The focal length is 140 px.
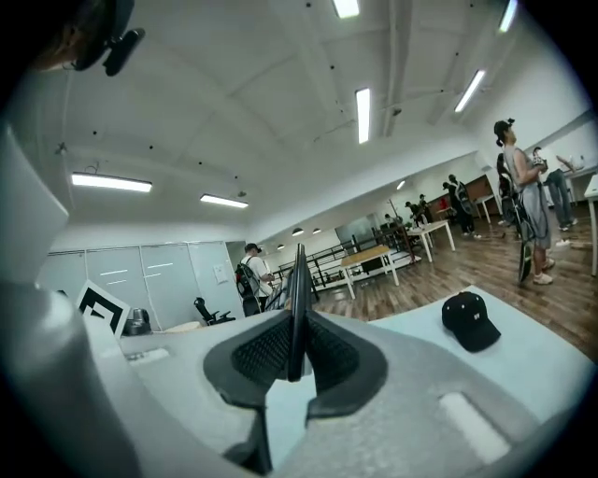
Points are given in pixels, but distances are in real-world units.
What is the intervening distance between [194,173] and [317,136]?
2.924 m

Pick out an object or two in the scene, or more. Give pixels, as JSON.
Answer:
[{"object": "thin dark slab", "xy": [297, 272]}]

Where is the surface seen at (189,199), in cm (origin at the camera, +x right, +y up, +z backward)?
(-290.0, 108.2, -306.2)

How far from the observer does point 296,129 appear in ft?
8.262

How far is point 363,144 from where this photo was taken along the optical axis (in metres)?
3.349

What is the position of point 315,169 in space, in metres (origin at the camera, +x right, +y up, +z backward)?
(0.457, 2.090, -3.862)

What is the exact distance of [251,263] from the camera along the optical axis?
1.808m

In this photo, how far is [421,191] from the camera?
4.938 meters

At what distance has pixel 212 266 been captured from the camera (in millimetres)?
3247

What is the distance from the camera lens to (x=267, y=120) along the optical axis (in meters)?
2.133

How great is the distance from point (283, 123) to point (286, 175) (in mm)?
1771

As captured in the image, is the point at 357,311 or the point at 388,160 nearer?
the point at 357,311

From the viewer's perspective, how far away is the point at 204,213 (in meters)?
3.511

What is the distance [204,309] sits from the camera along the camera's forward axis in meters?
2.243

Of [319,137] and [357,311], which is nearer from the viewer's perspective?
[357,311]

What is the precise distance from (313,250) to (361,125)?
565.0cm

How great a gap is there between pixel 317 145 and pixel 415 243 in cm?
467.1

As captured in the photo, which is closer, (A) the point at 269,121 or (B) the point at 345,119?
(A) the point at 269,121
